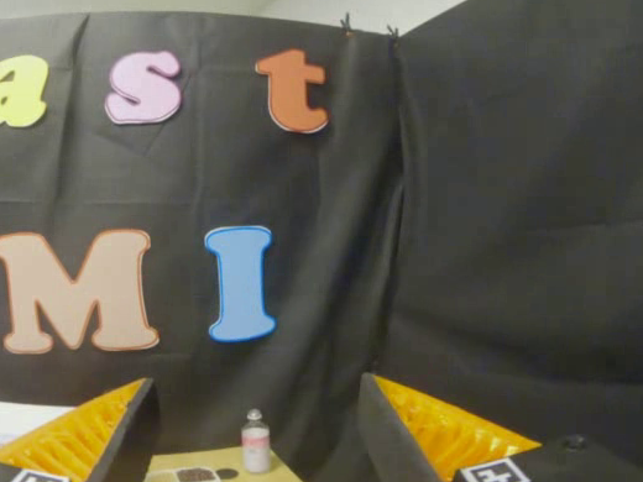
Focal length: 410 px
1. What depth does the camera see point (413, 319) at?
1.020m
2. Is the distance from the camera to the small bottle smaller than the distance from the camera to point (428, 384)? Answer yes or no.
Yes
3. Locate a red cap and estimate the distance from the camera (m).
There isn't a red cap in this view.
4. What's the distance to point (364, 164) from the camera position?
1.099m
